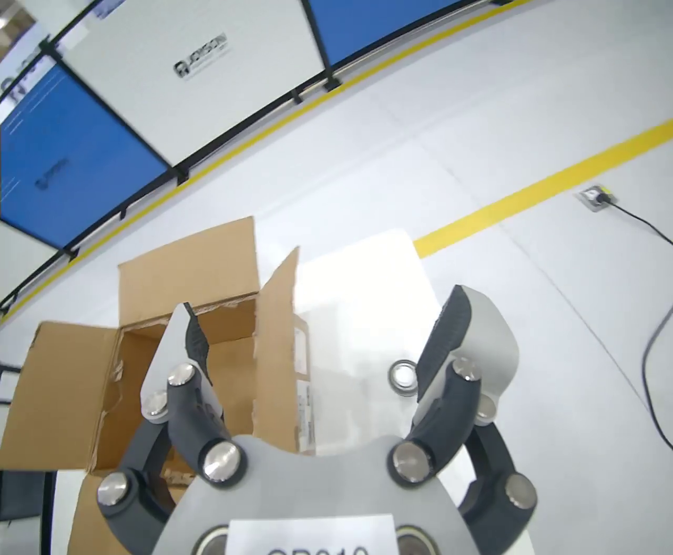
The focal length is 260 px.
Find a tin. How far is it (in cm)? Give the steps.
Position in the image: (402, 375)
Opposite edges: (402, 359), (402, 396)
Span in the image = 396 − 359 = 37 px
Physical span ≈ 5.1 cm
Distance = focal length × physical span ÷ span in the image = 260 × 5.1 ÷ 37 = 35.8 cm
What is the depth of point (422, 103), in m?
1.511
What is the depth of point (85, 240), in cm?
231.9
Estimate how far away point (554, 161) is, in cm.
101.3
